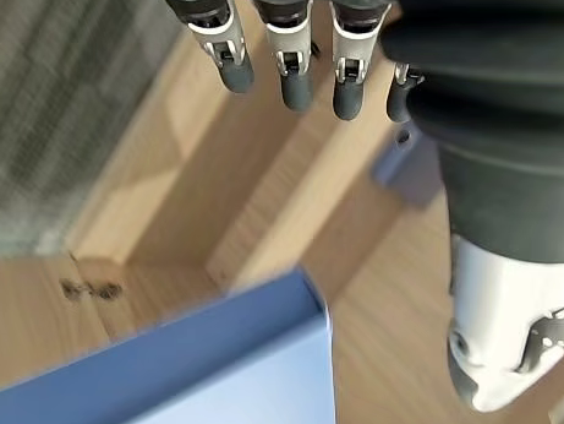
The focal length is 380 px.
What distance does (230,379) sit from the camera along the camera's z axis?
0.174 m

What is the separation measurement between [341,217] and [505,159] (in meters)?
0.482

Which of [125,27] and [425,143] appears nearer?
[425,143]

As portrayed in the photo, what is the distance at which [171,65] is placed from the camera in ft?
2.438

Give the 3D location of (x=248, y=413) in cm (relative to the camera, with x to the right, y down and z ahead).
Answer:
(-1.5, 9.8, 19.2)

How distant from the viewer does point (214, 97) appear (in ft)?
2.451

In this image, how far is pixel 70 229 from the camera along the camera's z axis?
2.666ft

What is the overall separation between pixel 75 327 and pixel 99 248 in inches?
6.17

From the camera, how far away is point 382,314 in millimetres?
723

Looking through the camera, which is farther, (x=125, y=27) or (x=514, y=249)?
(x=125, y=27)

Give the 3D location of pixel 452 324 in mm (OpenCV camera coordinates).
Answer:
(35, 23, 76)

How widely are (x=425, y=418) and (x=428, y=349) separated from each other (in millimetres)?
107

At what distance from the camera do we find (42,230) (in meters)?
0.785

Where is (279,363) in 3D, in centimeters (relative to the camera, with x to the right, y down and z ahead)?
(-0.1, 7.2, 18.5)

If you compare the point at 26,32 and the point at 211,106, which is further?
the point at 211,106

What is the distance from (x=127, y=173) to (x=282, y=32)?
2.151 feet

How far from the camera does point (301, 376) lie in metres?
0.199

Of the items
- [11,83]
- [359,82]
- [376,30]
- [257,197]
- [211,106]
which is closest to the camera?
[376,30]

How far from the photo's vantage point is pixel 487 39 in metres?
0.046

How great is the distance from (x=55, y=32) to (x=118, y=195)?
278 mm

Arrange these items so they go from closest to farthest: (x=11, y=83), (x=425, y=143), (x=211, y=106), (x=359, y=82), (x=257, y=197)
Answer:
(x=359, y=82) < (x=425, y=143) < (x=11, y=83) < (x=211, y=106) < (x=257, y=197)

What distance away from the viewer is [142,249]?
2.742 feet

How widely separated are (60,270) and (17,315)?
0.136m
